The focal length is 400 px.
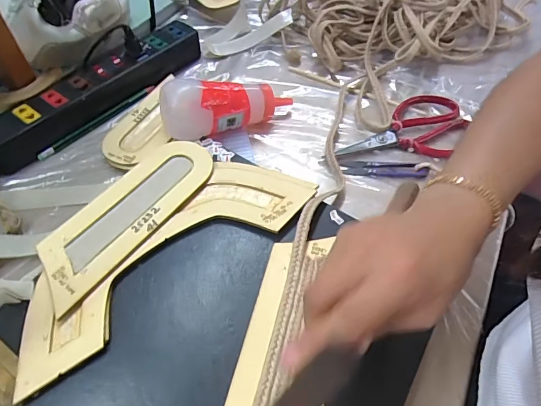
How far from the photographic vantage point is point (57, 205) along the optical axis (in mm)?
424

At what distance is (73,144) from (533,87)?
1.531 ft

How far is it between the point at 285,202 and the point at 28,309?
235mm

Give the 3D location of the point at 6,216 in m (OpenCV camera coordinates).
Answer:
(-0.254, 0.013, 0.394)

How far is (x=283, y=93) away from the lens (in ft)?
1.74

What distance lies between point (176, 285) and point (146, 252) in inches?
1.56

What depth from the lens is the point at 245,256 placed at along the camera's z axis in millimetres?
373

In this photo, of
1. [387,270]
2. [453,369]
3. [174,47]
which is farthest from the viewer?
[174,47]

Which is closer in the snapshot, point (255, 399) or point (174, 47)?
point (255, 399)

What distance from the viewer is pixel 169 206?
38.4 cm

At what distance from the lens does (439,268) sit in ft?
0.73

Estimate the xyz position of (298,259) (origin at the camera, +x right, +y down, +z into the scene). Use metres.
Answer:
(0.025, 0.050, 0.356)

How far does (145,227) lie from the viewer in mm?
368

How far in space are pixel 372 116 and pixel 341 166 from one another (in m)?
0.09

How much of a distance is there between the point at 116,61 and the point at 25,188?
0.19 m

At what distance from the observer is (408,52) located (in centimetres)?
52.8

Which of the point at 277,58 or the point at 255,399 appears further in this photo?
the point at 277,58

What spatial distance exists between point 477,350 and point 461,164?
6.61 inches

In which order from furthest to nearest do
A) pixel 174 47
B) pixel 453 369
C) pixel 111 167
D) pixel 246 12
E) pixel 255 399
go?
pixel 246 12 > pixel 174 47 > pixel 111 167 > pixel 453 369 > pixel 255 399

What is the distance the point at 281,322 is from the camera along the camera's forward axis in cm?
32.6

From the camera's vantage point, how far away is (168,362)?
315 millimetres

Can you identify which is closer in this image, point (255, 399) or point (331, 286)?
point (331, 286)

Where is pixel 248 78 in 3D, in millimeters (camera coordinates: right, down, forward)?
(-30, -169, 549)
